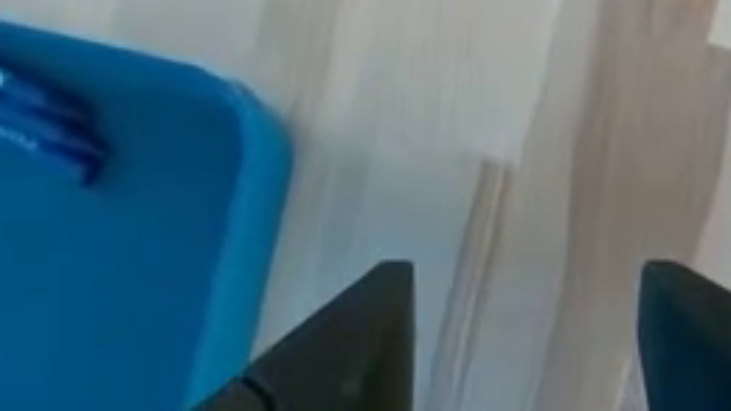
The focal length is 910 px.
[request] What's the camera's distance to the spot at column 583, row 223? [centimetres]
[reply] 26.8 cm
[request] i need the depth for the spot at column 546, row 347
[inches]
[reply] 10.8 in
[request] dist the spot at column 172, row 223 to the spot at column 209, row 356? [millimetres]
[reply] 43 mm
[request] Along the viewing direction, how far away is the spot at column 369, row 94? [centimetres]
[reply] 27.9 cm
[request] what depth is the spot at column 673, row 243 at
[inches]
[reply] 10.4 in
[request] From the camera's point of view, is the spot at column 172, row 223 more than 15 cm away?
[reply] yes
